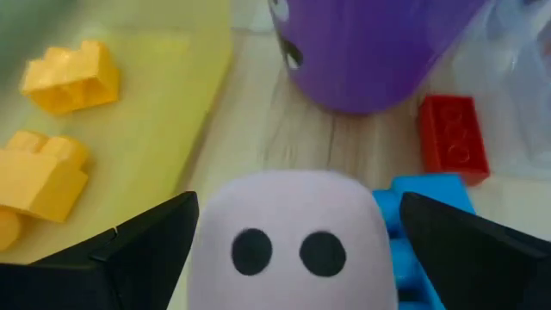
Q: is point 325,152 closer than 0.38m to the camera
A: yes
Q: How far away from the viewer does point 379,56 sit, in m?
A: 0.152
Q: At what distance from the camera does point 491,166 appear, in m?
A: 0.196
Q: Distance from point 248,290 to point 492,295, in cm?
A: 6.9
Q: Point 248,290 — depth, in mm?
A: 94
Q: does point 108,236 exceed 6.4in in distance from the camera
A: no
